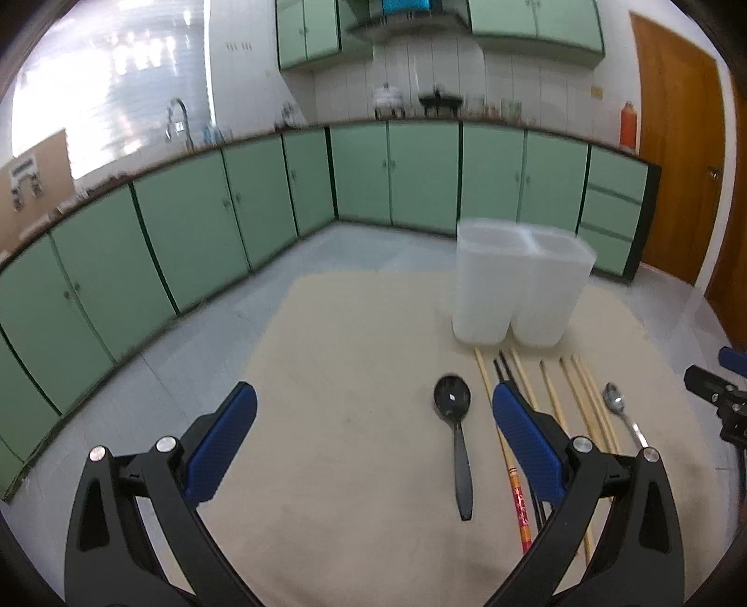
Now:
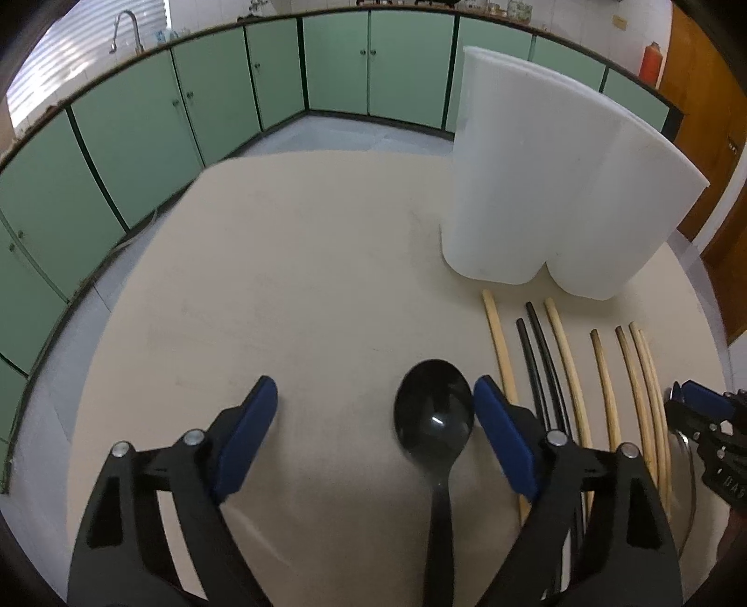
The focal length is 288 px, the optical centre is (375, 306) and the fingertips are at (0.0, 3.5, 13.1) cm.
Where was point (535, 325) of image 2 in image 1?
[504, 362]
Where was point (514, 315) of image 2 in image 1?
[492, 358]
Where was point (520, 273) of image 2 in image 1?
[493, 336]
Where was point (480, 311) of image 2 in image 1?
[473, 357]
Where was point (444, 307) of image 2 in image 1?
[454, 356]
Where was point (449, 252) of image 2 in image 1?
[456, 330]
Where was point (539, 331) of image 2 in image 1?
[507, 365]
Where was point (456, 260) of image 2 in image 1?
[459, 333]
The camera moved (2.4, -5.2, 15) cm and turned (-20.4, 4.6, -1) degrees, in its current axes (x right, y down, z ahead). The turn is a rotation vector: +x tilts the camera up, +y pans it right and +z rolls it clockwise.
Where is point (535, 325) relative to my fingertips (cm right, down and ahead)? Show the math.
Same point in image 1: (504, 362)
Lens distortion: too large to triangulate
Depth by eye ~ 13.9 cm
Right of the camera ~ 8.7 cm
Down from the camera ~ 1.0 cm
From the fingertips = (right, down, depth) - fingertips = (8.7, 1.0, 13.9) - (0.0, 3.5, 13.1) = (8.7, -2.5, 0.8) cm
Is that point where the fingertips would close? no
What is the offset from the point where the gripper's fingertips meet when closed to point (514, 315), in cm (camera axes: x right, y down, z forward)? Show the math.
Same point in image 1: (492, 358)
Lens distortion: too large to triangulate
Depth by eye ~ 14.4 cm
Right of the camera ~ 7.6 cm
Down from the camera ~ 0.5 cm
From the fingertips = (right, down, depth) - fingertips = (7.6, 0.5, 14.4) - (0.0, 3.5, 13.1) = (7.6, -3.0, 1.3) cm
Is that point where the fingertips would close? no
